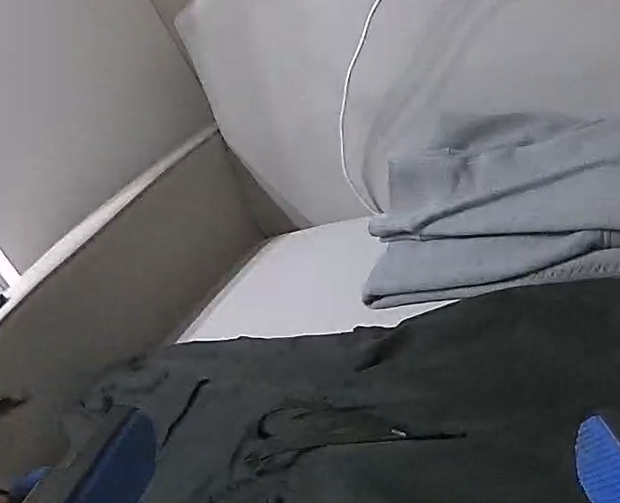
Q1. Determine whether the spot at pixel (x=456, y=473) or the spot at pixel (x=486, y=137) is closer to the camera.
A1. I'd say the spot at pixel (x=456, y=473).

Q2. Is distance camera to the spot at pixel (x=409, y=414) smaller than 200 millimeters?
A2. Nope

Q3. Tell me the distance between the spot at pixel (x=458, y=401) and the spot at pixel (x=456, y=473).
A3. Estimated: 58 millimeters.

Q4. Need the farther of the spot at pixel (x=458, y=401) and the spot at pixel (x=565, y=166) from the camera.
A4. The spot at pixel (x=565, y=166) is the more distant one.

Q5. Does the camera see the spot at pixel (x=393, y=111) from a shorter distance than the spot at pixel (x=84, y=132)?
A5. Yep

